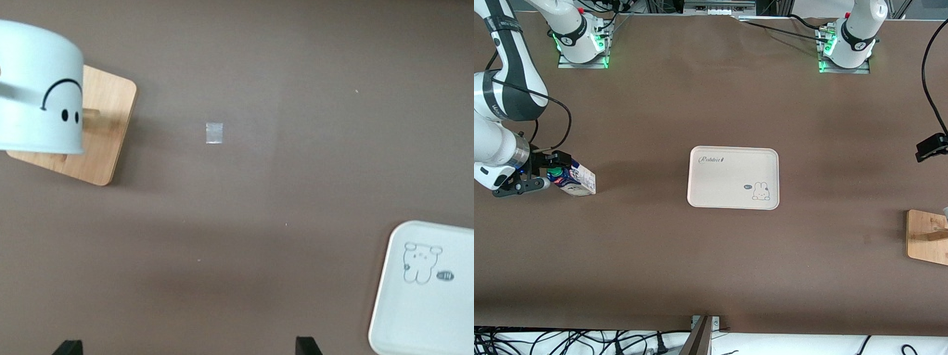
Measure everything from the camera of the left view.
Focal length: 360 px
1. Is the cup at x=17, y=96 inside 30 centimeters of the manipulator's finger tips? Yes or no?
Yes
